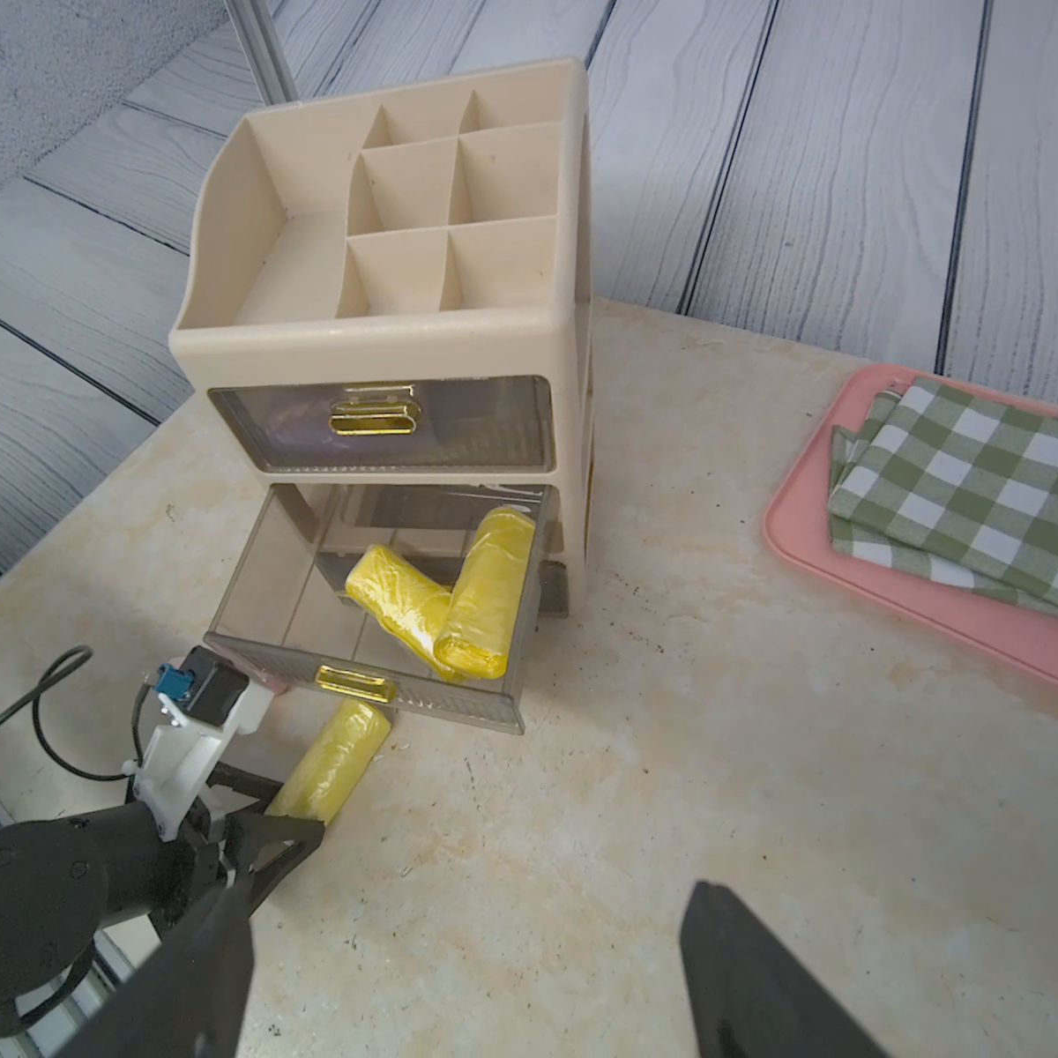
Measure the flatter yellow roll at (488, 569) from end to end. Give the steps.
Real span ≈ 9.7 cm
Edge pixels: (467, 674), (502, 507)
Apparent span = sqrt((502 - 467)^2 + (674 - 507)^2) = 171 px
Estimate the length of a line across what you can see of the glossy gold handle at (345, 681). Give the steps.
Real span ≈ 4.8 cm
Edge pixels: (315, 675), (396, 693)
Apparent span = sqrt((396 - 315)^2 + (693 - 675)^2) = 83 px
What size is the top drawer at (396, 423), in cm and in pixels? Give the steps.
Real span ≈ 18.9 cm
Edge pixels: (229, 425), (552, 422)
Apparent span = sqrt((552 - 229)^2 + (425 - 422)^2) = 323 px
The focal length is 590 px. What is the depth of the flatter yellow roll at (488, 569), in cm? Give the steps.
Distance = focal length * real span / apparent span = 590 * 9.7 / 171 = 33.5 cm
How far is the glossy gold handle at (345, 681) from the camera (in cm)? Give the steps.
Distance = focal length * real span / apparent span = 590 * 4.8 / 83 = 34.1 cm
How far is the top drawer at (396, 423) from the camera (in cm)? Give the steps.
Distance = focal length * real span / apparent span = 590 * 18.9 / 323 = 34.5 cm
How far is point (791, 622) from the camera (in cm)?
41.8
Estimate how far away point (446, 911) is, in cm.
37.2
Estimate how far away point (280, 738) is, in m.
0.453
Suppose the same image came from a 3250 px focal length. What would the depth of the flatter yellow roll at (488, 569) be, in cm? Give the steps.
Distance = focal length * real span / apparent span = 3250 * 9.7 / 171 = 184.4 cm
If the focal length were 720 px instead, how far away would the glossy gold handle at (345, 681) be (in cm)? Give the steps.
Distance = focal length * real span / apparent span = 720 * 4.8 / 83 = 41.6 cm
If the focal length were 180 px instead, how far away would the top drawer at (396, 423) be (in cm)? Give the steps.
Distance = focal length * real span / apparent span = 180 * 18.9 / 323 = 10.5 cm
